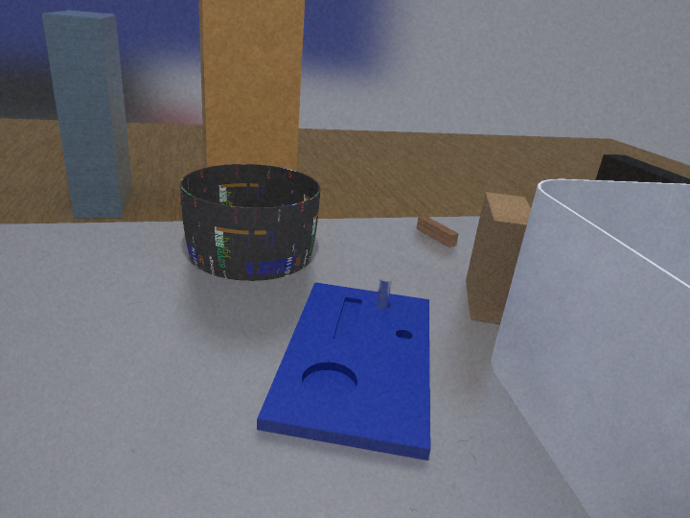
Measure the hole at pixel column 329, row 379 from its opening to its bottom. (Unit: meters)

0.008

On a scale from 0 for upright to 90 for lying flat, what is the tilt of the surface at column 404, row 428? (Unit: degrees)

90

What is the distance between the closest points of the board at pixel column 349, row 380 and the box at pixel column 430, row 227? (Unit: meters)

0.155

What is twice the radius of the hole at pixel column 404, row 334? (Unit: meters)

0.014

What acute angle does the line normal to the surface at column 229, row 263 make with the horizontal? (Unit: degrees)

7

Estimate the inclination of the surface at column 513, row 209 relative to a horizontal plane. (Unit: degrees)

0

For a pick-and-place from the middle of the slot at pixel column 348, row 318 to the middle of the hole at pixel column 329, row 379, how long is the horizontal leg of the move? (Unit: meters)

0.085

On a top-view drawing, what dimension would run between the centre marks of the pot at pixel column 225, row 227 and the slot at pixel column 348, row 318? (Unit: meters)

0.172

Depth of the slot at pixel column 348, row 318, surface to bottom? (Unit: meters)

0.005

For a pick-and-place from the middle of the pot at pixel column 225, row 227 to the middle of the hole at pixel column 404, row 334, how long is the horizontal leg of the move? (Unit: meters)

0.217

